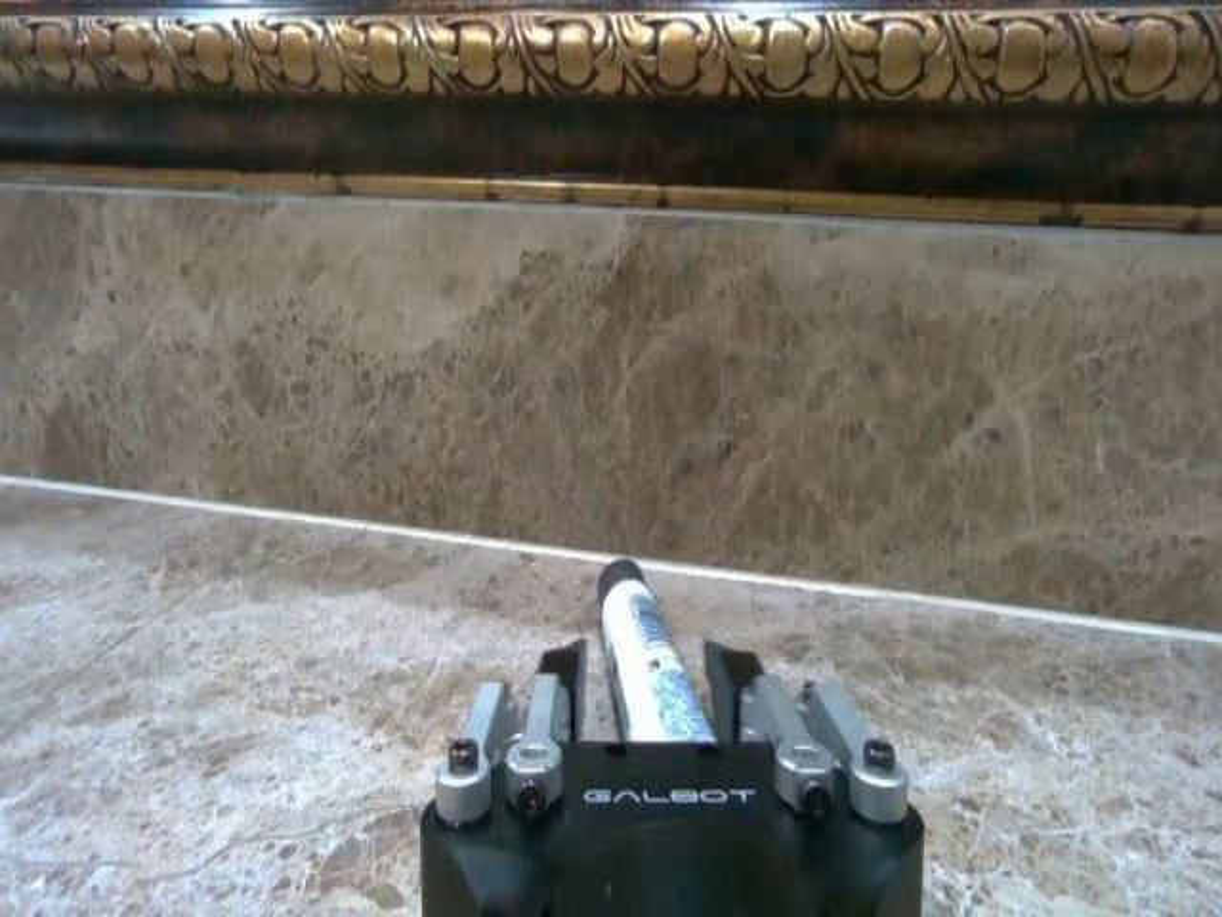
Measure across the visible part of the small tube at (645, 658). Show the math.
Physical size ≈ 2.3 cm
Opposite edges: (610, 673), (675, 646)
Size in pixels = √((675 − 610)² + (673 − 646)²) = 70 px
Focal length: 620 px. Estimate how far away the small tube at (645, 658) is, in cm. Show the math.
Distance = focal length × physical size ÷ size in pixels = 620 × 2.3 ÷ 70 = 20.4 cm
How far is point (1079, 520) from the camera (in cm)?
25.8
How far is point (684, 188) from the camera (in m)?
0.25
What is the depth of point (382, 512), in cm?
31.7
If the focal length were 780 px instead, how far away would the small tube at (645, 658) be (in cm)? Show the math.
Distance = focal length × physical size ÷ size in pixels = 780 × 2.3 ÷ 70 = 25.6 cm
